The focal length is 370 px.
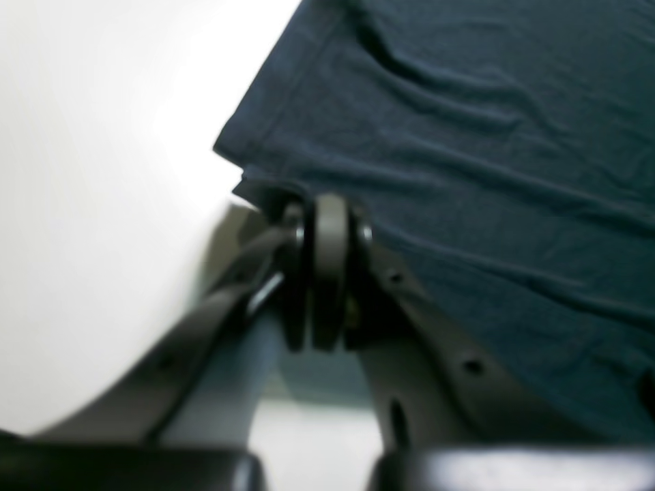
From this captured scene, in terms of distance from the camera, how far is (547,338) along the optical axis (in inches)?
8.85

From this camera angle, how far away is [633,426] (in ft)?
0.76

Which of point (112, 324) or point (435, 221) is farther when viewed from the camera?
point (435, 221)

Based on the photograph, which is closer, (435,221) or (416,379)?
(416,379)

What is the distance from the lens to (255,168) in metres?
0.19

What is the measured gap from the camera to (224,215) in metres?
0.18

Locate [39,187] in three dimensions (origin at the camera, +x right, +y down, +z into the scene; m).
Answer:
(-0.127, -0.026, 0.159)

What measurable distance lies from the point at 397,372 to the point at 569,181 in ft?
0.82

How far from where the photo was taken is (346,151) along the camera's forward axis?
0.21 m

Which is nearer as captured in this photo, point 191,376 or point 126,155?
point 191,376

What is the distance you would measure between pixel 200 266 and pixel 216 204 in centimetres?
3.2

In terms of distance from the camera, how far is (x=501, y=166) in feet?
0.80

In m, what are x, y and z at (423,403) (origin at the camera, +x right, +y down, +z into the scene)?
(0.017, 0.029, 0.067)

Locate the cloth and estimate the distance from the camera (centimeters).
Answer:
[524, 170], 24.9 centimeters

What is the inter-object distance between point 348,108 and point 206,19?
92 millimetres

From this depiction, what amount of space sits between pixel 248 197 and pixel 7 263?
104 millimetres

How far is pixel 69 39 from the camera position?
0.18m

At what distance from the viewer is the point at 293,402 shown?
171mm
